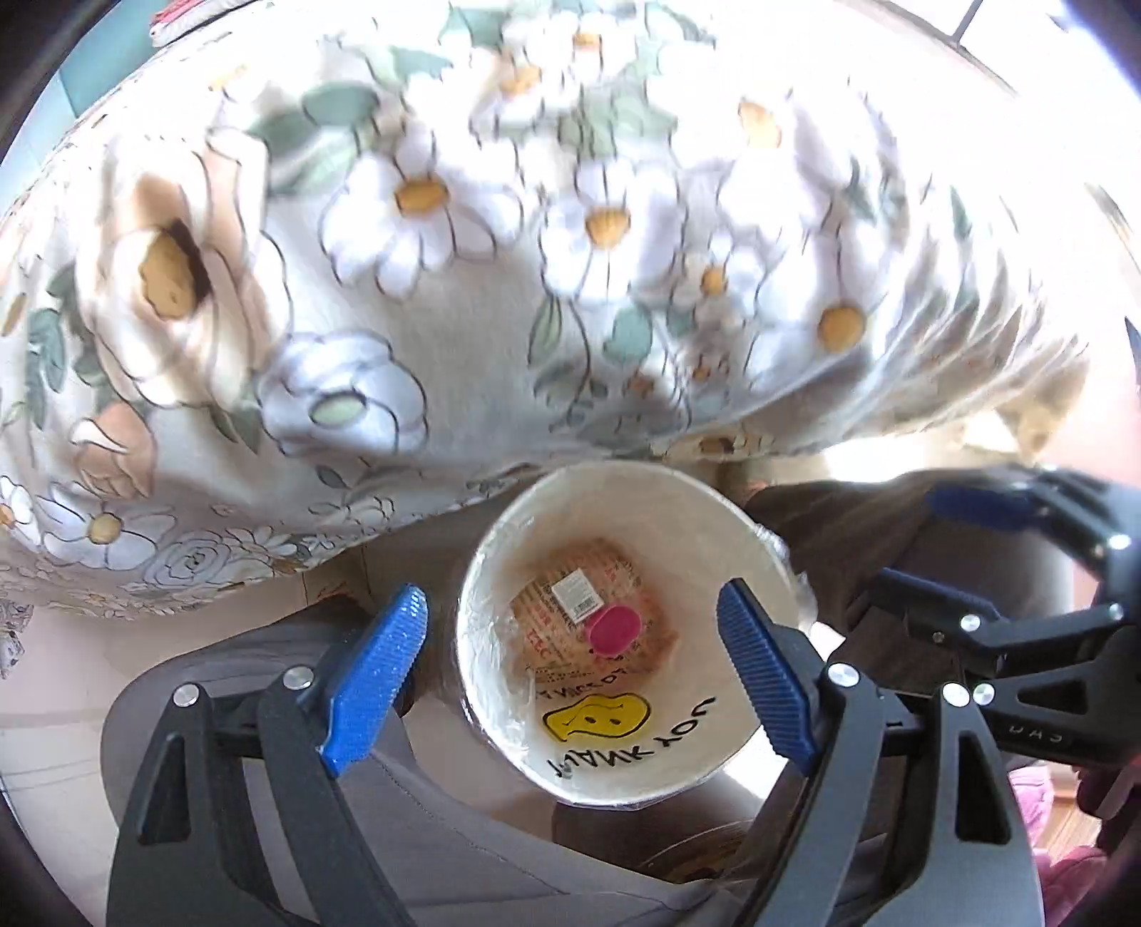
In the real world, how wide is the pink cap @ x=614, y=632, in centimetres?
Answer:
6.8 centimetres.
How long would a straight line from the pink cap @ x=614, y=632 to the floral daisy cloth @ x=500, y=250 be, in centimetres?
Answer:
46.3 centimetres.
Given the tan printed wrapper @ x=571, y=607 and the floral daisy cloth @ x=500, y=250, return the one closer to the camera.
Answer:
The floral daisy cloth.
